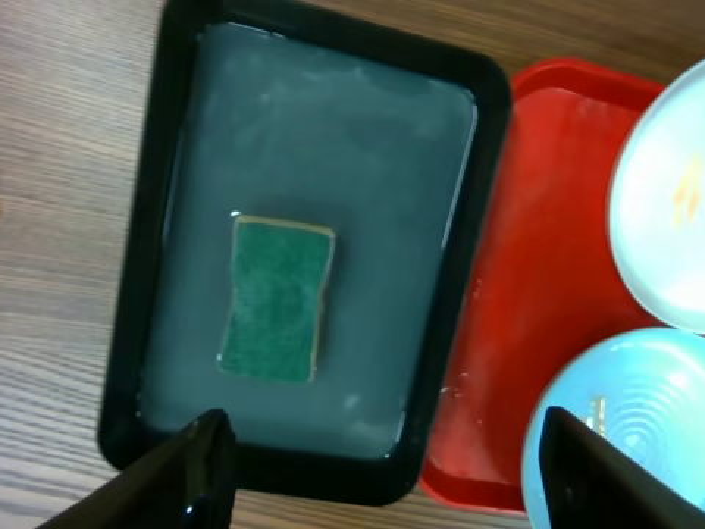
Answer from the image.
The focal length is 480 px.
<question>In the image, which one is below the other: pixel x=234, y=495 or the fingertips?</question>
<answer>pixel x=234, y=495</answer>
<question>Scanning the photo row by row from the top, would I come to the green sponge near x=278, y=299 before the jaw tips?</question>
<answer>yes</answer>
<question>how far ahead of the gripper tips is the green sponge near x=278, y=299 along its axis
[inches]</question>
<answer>6.5</answer>
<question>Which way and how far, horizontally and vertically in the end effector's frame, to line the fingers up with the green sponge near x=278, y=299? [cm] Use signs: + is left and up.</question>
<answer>[6.2, -6.4]</answer>
